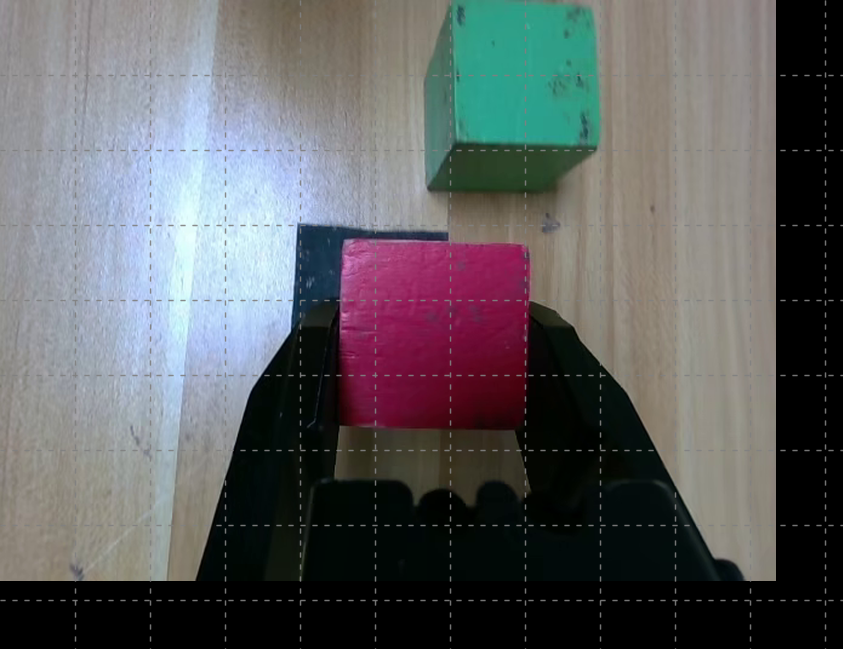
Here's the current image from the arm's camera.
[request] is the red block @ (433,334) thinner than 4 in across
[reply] Yes.
